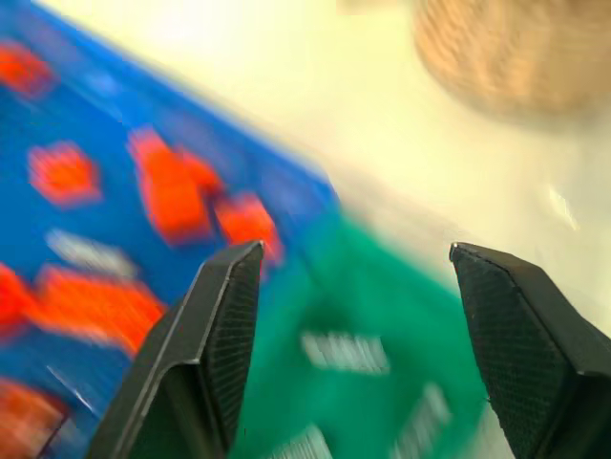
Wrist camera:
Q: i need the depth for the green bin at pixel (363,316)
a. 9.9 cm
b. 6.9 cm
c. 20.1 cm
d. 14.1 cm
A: c. 20.1 cm
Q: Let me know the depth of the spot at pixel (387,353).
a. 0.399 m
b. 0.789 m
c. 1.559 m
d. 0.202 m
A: d. 0.202 m
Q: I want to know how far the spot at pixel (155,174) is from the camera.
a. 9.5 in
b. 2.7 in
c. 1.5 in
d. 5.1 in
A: a. 9.5 in
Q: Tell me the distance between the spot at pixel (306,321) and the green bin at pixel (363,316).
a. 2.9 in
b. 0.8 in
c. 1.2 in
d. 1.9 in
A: c. 1.2 in
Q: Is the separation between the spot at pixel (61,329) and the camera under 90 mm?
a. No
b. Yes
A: a. No
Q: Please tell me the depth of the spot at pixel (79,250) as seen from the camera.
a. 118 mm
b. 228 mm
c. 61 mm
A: b. 228 mm
